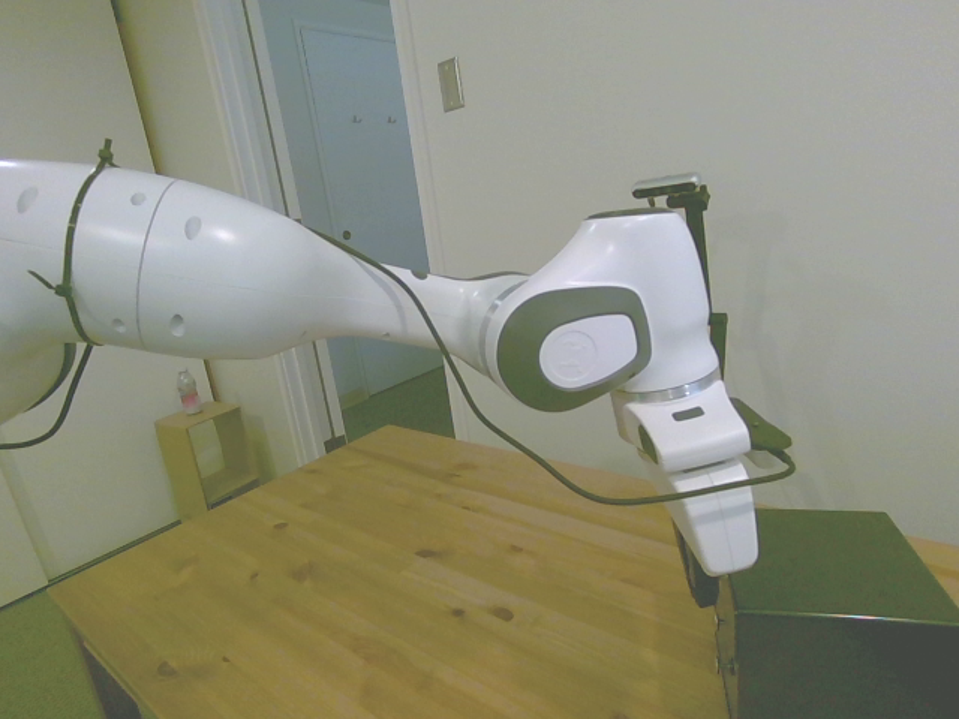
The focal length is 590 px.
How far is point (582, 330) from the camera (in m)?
0.393
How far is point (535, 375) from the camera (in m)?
0.396
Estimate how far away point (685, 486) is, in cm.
39.9
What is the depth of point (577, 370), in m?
0.398
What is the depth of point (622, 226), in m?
0.410
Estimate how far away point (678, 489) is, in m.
0.401
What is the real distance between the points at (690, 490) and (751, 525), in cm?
4.5
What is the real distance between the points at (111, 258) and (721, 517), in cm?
40.1
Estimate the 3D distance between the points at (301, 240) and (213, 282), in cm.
6.7
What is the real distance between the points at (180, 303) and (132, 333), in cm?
3.4
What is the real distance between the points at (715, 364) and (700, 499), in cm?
10.4
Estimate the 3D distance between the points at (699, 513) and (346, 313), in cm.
29.2
